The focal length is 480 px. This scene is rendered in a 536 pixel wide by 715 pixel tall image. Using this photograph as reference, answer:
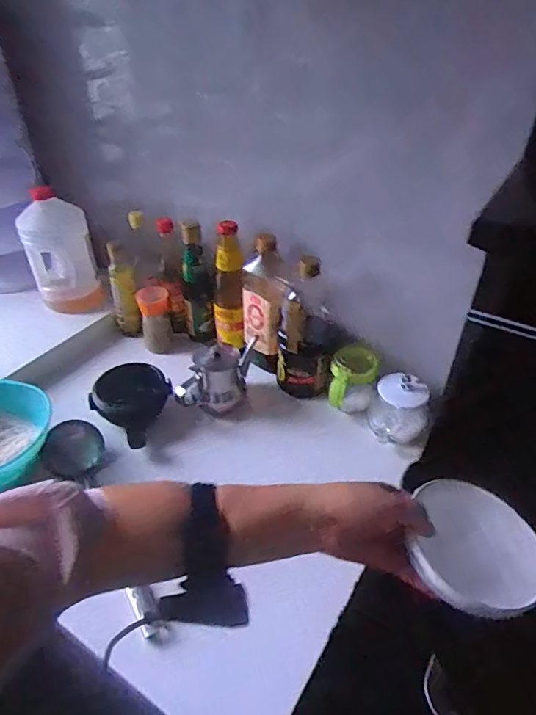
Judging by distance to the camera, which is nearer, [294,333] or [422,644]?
[422,644]

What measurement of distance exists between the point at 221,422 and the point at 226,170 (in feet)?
3.762

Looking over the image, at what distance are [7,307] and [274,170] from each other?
1049 mm

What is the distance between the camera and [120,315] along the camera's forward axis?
1017 mm

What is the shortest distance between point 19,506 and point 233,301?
0.647 meters

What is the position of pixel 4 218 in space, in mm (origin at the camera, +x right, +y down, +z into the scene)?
(-538, -284, 988)

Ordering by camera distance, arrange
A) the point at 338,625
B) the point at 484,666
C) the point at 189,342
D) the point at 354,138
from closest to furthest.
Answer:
the point at 484,666
the point at 338,625
the point at 189,342
the point at 354,138

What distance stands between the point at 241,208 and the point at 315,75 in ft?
1.689

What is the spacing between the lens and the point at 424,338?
87.6 centimetres

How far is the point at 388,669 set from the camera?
55.0 cm

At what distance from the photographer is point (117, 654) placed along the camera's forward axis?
0.548 m

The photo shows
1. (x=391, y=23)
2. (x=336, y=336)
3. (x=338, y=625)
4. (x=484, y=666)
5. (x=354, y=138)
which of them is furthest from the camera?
(x=354, y=138)

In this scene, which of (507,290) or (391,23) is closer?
(507,290)

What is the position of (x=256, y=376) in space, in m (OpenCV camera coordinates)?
(-0.022, 0.038, 0.944)

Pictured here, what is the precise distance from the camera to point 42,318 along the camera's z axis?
1.088m

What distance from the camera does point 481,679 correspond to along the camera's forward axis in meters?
0.531

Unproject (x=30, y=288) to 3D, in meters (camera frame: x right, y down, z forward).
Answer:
(-0.526, -0.154, 1.070)

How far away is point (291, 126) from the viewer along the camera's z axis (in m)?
1.582

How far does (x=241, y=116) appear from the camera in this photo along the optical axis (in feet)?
5.030

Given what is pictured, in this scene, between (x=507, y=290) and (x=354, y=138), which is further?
(x=354, y=138)

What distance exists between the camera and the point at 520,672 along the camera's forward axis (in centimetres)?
51.9

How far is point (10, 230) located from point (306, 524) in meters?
0.911

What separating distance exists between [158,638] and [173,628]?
0.067 feet
